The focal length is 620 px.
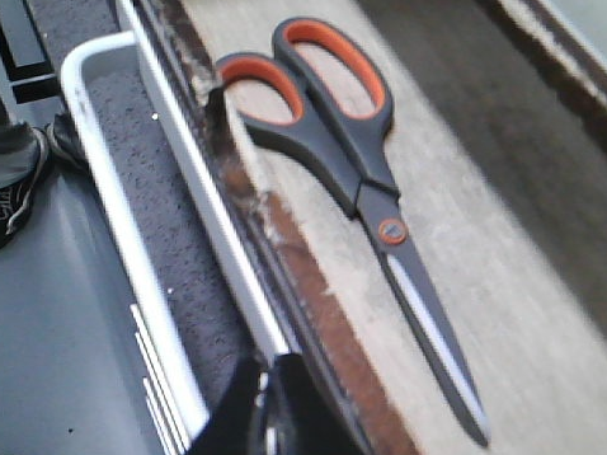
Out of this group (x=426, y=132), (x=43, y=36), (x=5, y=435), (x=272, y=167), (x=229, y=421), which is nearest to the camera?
(x=229, y=421)

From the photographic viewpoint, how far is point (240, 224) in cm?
18.5

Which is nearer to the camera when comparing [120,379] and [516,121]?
[516,121]

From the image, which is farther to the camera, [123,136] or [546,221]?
[123,136]

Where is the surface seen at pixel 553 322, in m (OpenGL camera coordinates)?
(0.093, -0.035, -0.238)

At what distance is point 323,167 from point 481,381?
101mm

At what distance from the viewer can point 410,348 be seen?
0.227m

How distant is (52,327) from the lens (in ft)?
4.044

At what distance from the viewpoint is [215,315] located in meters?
0.353

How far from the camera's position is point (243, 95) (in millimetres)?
278

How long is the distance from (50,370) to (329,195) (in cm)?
109.8

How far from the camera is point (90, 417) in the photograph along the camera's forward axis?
1155 mm

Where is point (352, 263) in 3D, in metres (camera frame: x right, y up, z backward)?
(0.019, -0.014, -0.241)

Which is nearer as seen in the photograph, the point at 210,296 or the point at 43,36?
the point at 210,296

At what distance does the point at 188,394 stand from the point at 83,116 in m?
0.104

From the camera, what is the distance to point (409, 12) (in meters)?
0.323

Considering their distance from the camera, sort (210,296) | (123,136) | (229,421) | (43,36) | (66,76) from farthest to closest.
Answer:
1. (43,36)
2. (123,136)
3. (210,296)
4. (66,76)
5. (229,421)

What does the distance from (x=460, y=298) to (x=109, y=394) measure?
1076mm

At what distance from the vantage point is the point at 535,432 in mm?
214

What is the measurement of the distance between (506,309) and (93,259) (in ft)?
3.965

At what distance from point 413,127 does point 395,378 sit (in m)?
0.117

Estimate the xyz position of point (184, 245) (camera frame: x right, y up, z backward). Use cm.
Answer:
(-7.2, -1.1, -37.3)

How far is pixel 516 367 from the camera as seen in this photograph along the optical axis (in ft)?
0.742
